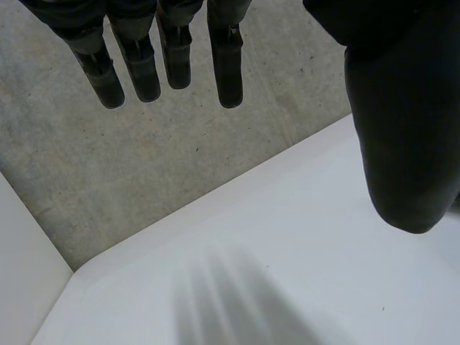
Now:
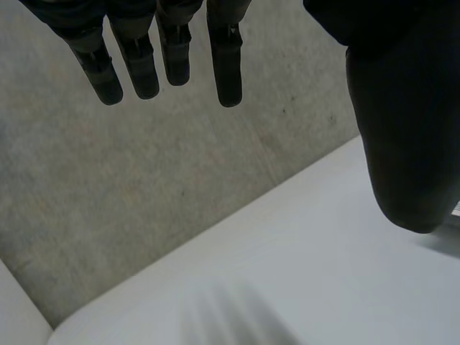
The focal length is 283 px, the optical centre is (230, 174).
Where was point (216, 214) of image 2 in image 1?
[229, 172]
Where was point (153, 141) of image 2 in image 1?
[169, 95]
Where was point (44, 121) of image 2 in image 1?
[62, 70]
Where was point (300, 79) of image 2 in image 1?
[321, 37]
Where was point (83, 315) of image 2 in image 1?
[100, 259]
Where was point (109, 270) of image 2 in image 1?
[125, 220]
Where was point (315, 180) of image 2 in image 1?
[331, 139]
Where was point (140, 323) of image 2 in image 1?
[157, 263]
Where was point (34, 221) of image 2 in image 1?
[53, 169]
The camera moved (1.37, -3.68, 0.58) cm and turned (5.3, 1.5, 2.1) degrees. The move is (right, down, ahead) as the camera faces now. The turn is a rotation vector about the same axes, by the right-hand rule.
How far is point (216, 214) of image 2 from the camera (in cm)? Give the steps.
Match in image 1: (229, 172)
Lens distortion: small
Without the rotation = (229, 172) rotated by (-5.3, -1.5, -2.1) degrees = (222, 198)
Disparity in y = 198 - 214 = -16 px
Pixels from centre = 198 - 174 = 24 px
Depth = (focal length × move down - pixels from centre × move ahead) / disparity = (283 × (-3.68) - 24 × 0.58) / (-16) = (-1041.44 - 13.92) / (-16) = -1055.36 / (-16) = 66.0 cm
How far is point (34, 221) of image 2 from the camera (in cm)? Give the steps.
Match in image 1: (53, 169)
Lens distortion: small
Without the rotation = (53, 169) rotated by (-5.3, -1.5, -2.1) degrees = (42, 202)
Disparity in y = 202 - 221 = -19 px
Pixels from centre = 202 - 174 = 28 px
Depth = (focal length × move down - pixels from centre × move ahead) / disparity = (283 × (-3.68) - 28 × 0.58) / (-19) = (-1041.44 - 16.24) / (-19) = -1057.68 / (-19) = 55.7 cm
